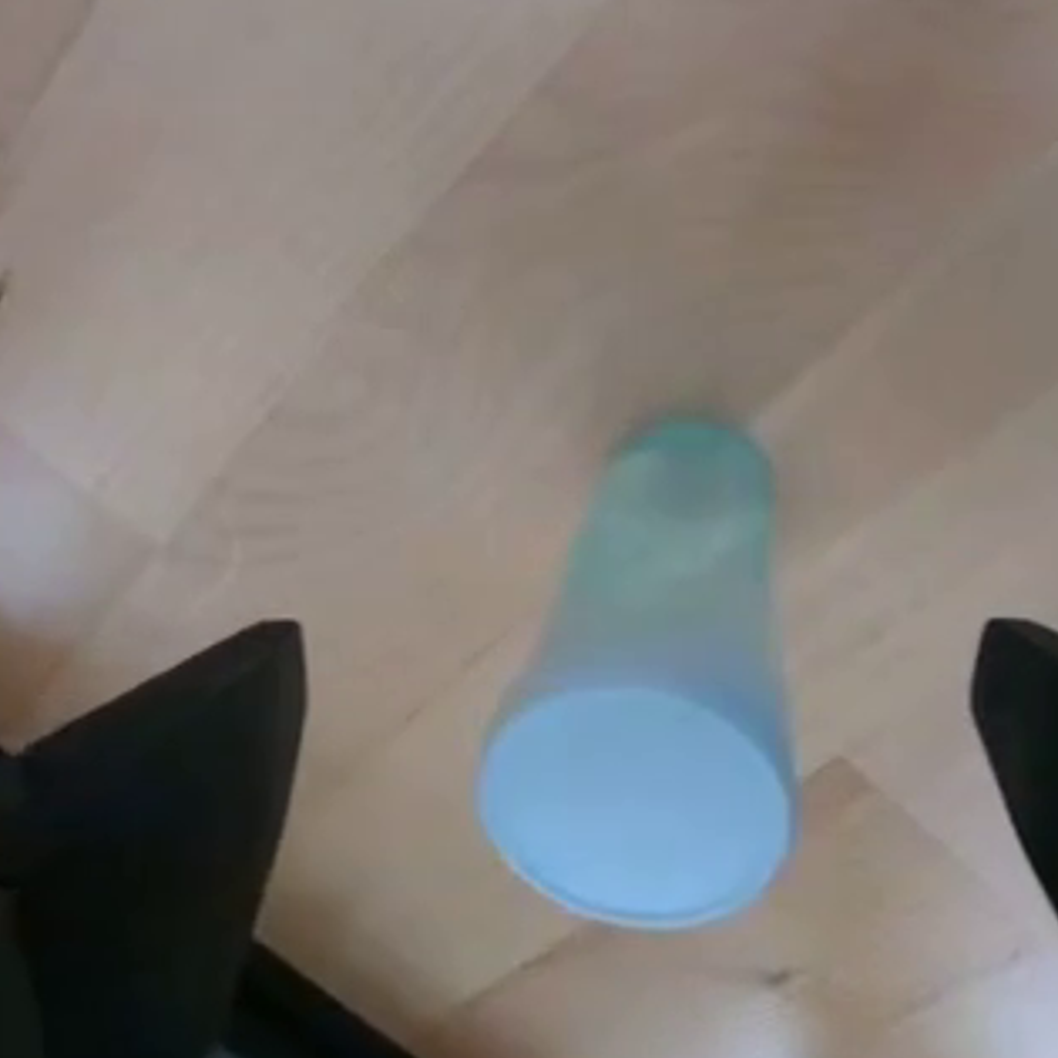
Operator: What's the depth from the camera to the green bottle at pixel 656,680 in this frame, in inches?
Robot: 3.4 inches.
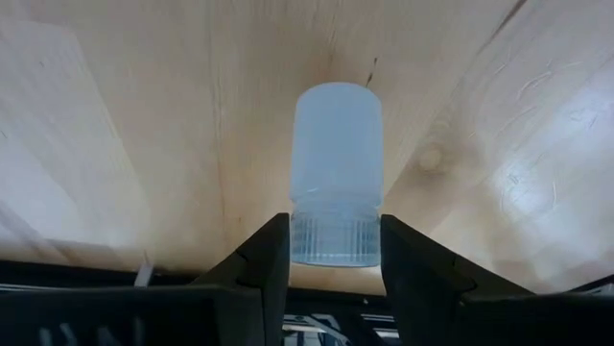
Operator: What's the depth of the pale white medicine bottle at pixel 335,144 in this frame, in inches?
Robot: 4.1 inches.
